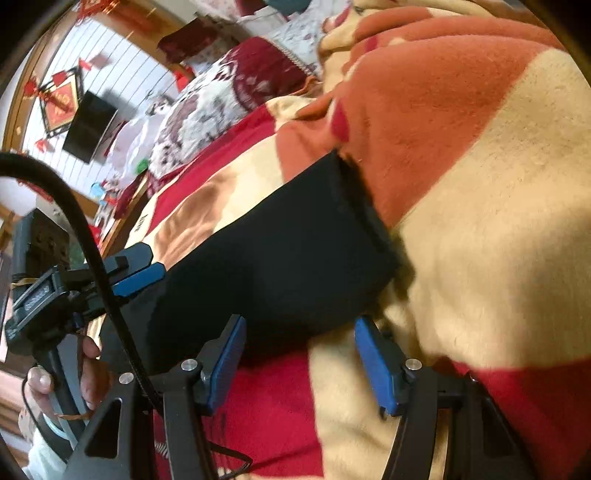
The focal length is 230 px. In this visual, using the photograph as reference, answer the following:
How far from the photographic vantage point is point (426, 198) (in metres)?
0.09

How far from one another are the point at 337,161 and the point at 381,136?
0.04 metres

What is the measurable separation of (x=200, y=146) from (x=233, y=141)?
5.48 inches

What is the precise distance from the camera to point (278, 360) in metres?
0.15

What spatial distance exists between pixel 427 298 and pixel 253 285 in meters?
0.10

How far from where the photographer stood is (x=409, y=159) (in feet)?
0.29

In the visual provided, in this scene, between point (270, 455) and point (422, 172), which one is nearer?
point (422, 172)

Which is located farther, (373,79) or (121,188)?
(121,188)

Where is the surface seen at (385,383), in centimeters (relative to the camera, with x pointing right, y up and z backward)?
(3.3, -4.5, -7.1)

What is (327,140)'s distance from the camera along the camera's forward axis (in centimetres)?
16.3

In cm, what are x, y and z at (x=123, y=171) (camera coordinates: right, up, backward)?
(-75.0, 39.3, -71.3)

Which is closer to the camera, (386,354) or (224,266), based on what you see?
(386,354)

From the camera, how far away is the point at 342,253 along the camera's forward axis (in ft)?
0.38

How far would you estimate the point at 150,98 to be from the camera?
126.0 cm

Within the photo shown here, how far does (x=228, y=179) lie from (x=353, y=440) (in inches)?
10.98

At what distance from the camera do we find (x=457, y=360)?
0.223 ft

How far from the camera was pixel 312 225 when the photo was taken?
13.1 cm
